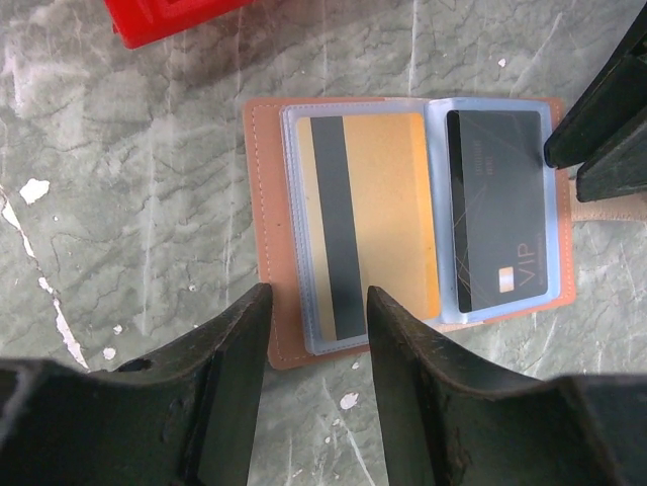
Range to point (382, 427)? Tell me briefly. -> Close to 12.1 cm.
what is distance of point (365, 240) to the camera
Tell me briefly. -> 15.8 cm, roughly.
Determine whether point (489, 58) is positioned farther from the camera than point (234, 332). Return a boolean. -> True
how much behind point (204, 467) is point (18, 278)
Answer in a sentence. -> Point (18, 278) sits 5.6 cm further back.
what depth is point (311, 179) at
Tell me briefly. -> Roughly 15.0 cm.
